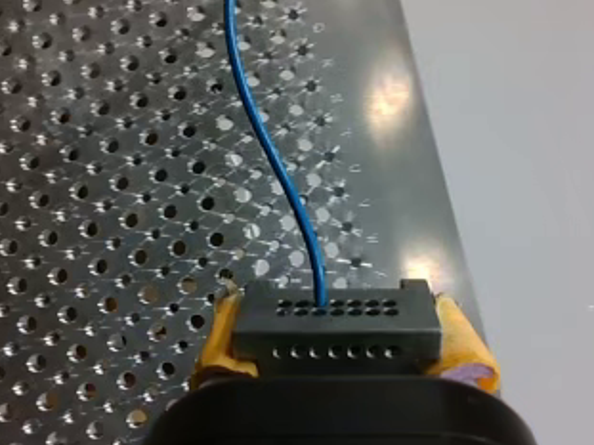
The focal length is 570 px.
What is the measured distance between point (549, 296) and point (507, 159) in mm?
85

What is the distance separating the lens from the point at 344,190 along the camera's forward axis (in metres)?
0.32

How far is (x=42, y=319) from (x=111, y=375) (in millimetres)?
44

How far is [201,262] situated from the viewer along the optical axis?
30.6 cm

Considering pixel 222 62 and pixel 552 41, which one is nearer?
pixel 222 62

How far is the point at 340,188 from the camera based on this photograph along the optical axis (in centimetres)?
31.5

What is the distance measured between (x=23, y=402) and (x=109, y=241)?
0.293 feet

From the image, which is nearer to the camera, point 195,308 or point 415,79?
point 195,308

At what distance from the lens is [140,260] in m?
0.31

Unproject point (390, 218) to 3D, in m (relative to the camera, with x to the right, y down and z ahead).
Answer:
(0.052, -0.002, 0.316)

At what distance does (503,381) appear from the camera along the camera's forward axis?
0.33 meters

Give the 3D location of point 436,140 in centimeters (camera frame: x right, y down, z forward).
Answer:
(8.0, -4.7, 32.9)

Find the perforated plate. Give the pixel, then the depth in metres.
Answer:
(63, 184), 0.303 metres

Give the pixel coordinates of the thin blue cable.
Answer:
[274, 165]

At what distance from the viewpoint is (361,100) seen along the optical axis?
1.049 feet

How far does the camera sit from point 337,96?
1.046 ft

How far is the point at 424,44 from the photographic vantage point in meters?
0.33

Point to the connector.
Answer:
(337,329)
